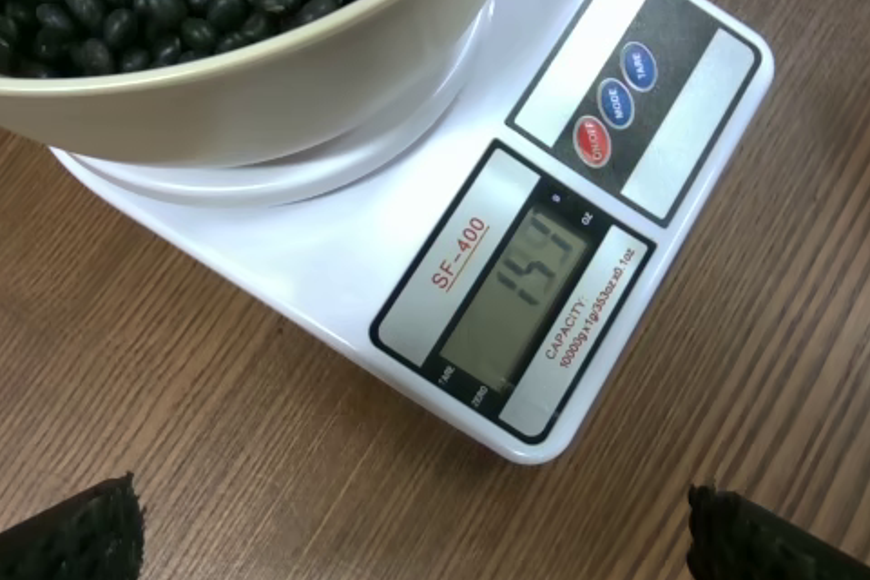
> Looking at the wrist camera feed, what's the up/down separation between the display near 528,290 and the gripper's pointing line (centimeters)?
up 0.5 cm
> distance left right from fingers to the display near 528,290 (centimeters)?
right 2.8 cm
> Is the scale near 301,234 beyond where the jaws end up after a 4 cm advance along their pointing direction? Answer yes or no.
yes
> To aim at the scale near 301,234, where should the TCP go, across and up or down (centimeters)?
left 3.4 cm, up 1.9 cm
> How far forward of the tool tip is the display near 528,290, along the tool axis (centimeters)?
7.8 cm
